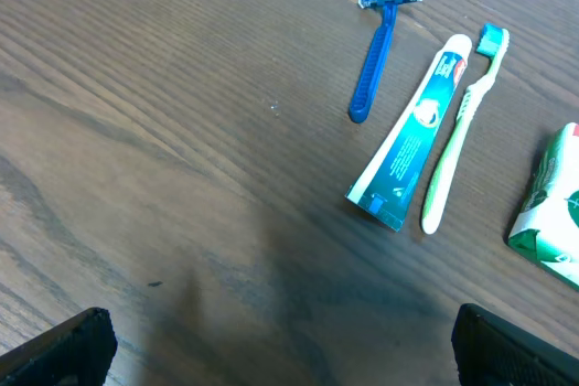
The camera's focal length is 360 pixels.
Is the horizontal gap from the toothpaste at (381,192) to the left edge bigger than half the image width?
Yes
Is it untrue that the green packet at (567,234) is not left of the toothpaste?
No
